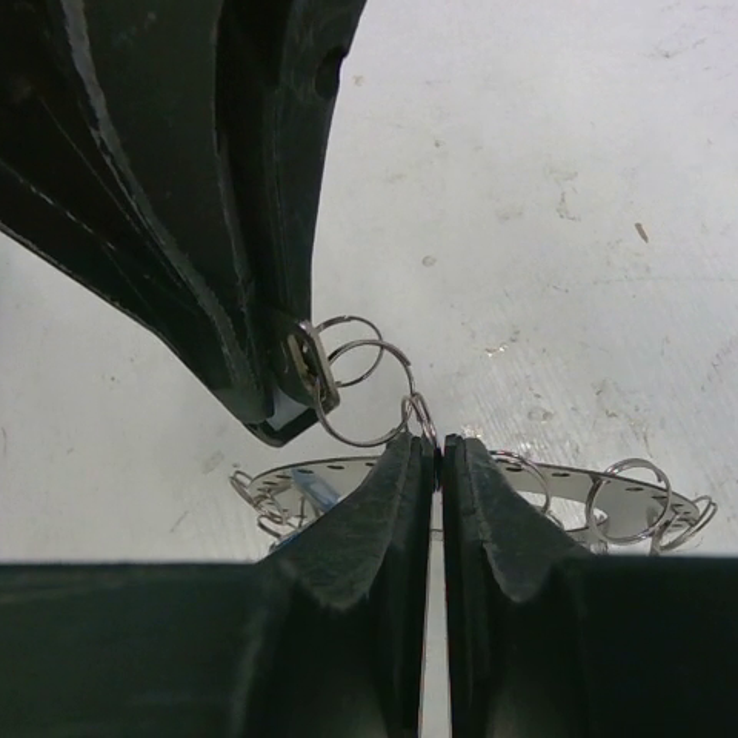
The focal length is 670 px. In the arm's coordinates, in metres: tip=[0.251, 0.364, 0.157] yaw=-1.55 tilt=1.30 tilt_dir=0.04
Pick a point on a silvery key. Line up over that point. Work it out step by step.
Silvery key: pixel (308, 357)
Where the gripper would land: (473, 557)
Error right in the image: about -0.025 m
Error up in the image: about 0.014 m
Image right, in the arm's axes = (cos(yaw), sin(yaw)) = (cos(-1.55), sin(-1.55)) = (0.021, -1.000)
Image up, in the arm's axes = (-sin(yaw), cos(yaw)) = (1.000, 0.021)
Move = error right * image right + error up * image up = -0.025 * (0.021, -1.000) + 0.014 * (1.000, 0.021) = (0.013, 0.025) m
Goal = tip + move = (0.251, 0.364) + (0.013, 0.025) = (0.264, 0.389) m
Length of the move = sqrt(0.013^2 + 0.025^2) = 0.028 m
Lined up to begin with (within 0.02 m)? 0.028 >= 0.02, so no
